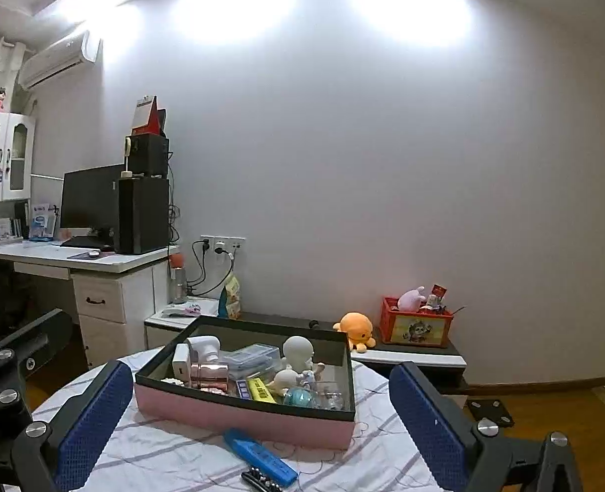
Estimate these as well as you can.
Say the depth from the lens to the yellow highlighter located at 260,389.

395 millimetres

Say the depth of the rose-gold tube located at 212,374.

382 millimetres

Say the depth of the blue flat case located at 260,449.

281 millimetres

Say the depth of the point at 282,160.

1490 millimetres

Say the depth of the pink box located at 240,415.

311 millimetres

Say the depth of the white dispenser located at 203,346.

446 millimetres

